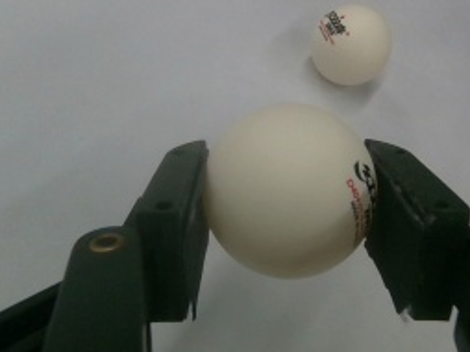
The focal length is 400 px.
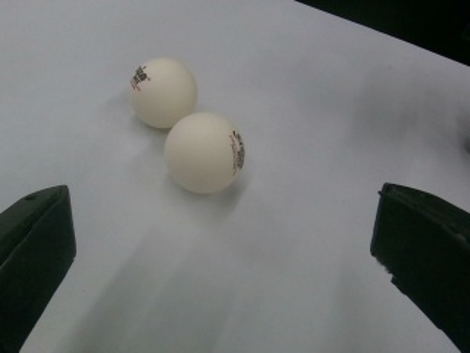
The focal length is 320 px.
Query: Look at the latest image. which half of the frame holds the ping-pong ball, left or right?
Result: Left
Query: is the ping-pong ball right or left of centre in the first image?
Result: Right
